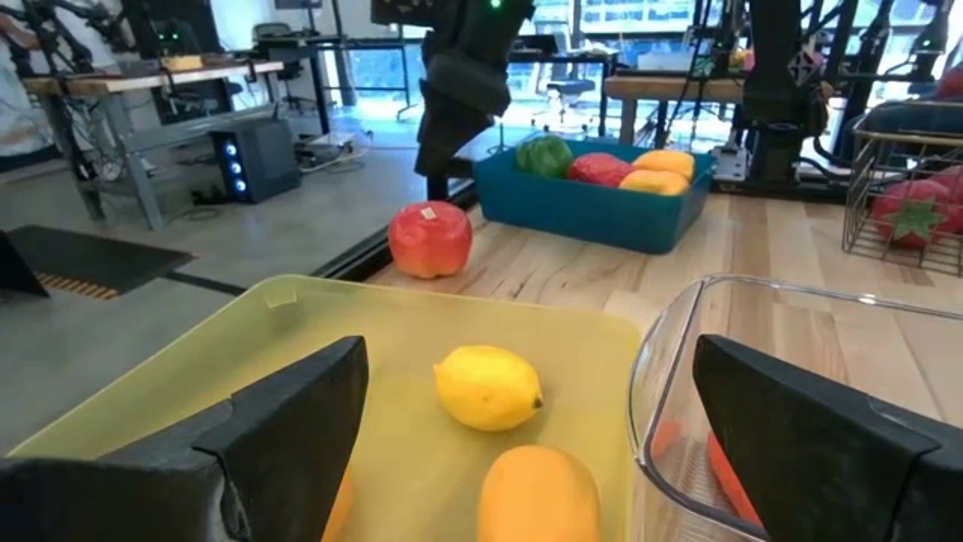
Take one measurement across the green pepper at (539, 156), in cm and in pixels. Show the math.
True size ≈ 7.0 cm
Endpoints: (516, 156), (572, 156)
Size in the image = 572 − 516 = 56 px
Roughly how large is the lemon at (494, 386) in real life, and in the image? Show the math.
True size ≈ 5.9 cm
Endpoints: (438, 393), (538, 381)
Size in the image = √((538 − 438)² + (393 − 381)²) = 101 px
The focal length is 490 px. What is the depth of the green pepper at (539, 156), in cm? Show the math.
Depth = focal length × true size ÷ size in the image = 490 × 7.0 ÷ 56 = 61.2 cm
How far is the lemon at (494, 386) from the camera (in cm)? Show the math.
Depth = focal length × true size ÷ size in the image = 490 × 5.9 ÷ 101 = 28.6 cm
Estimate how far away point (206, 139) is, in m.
3.322
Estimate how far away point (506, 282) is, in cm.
46.8
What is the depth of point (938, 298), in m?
0.409
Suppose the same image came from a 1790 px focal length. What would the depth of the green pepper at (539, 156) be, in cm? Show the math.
Depth = focal length × true size ÷ size in the image = 1790 × 7.0 ÷ 56 = 223.8 cm
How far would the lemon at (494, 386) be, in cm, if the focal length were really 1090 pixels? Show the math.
Depth = focal length × true size ÷ size in the image = 1090 × 5.9 ÷ 101 = 63.7 cm
